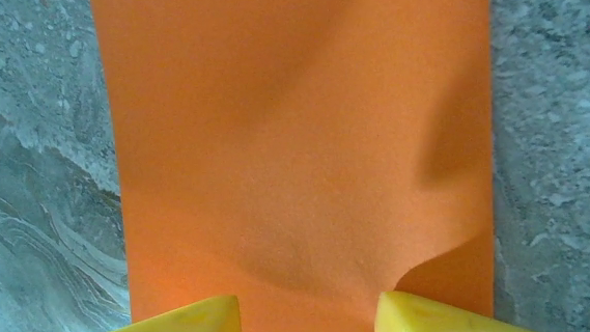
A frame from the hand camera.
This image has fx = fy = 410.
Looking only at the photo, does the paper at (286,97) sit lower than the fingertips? no
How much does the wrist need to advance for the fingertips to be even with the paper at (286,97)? 0.018 m
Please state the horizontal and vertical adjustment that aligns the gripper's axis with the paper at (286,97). 0.006 m to the left, then 0.046 m up
